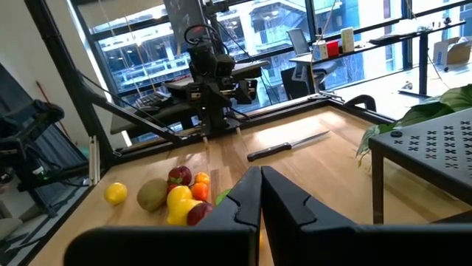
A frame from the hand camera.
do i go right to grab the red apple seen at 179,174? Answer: no
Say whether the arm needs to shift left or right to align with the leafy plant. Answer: right
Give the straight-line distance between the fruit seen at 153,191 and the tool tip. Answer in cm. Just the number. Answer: 39.2
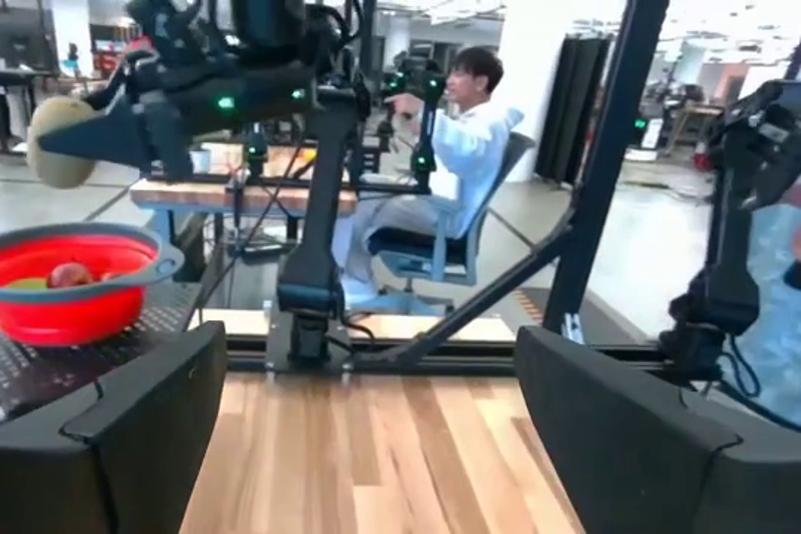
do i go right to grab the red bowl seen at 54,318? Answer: no
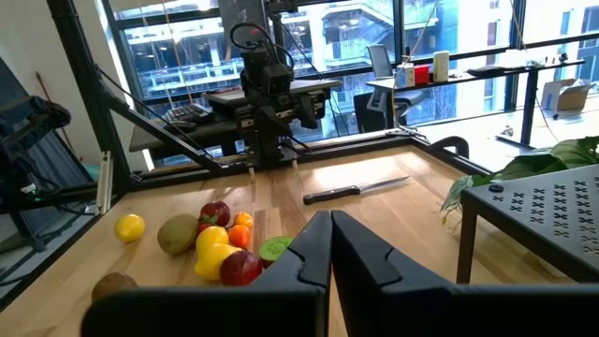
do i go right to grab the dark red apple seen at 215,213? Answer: no
